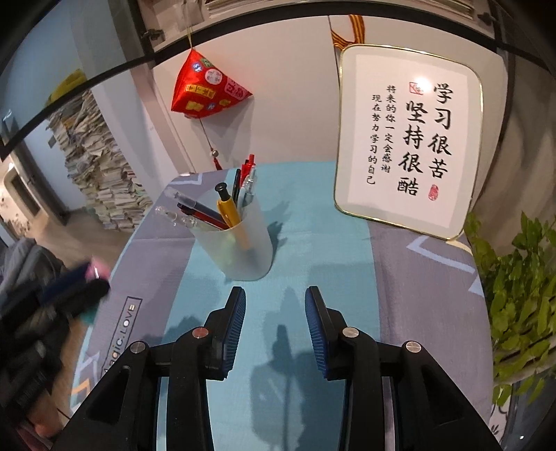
* **the framed calligraphy board at column 410, row 145 ↔ the red pyramid ornament at column 204, row 87 distance:** 43.0 centimeters
* **the yellow pen at column 229, row 212 ↔ the translucent pen cup at column 239, row 243 distance:** 3.7 centimeters
* **point column 270, row 401 ↔ point column 244, row 62 distance:** 64.9 centimeters
* **point column 317, row 293 ↔ point column 316, row 99 distance:** 52.4 centimeters
* **point column 382, row 94 ↔ point column 352, row 175 distance:** 11.8 centimeters
* **camera depth of the translucent pen cup at column 239, row 243:** 20.1 centimeters
* **point column 245, row 238 z-depth:** 20.4 centimeters
